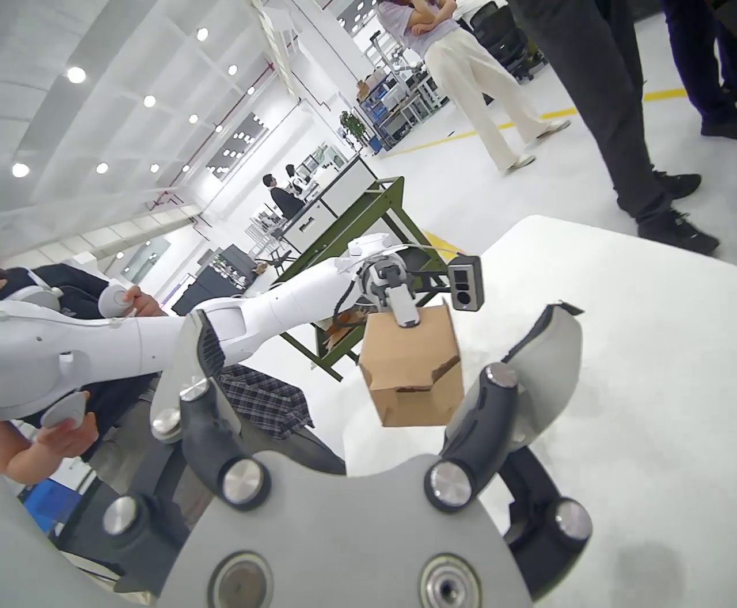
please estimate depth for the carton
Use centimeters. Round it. 22
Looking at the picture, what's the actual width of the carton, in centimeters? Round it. 8
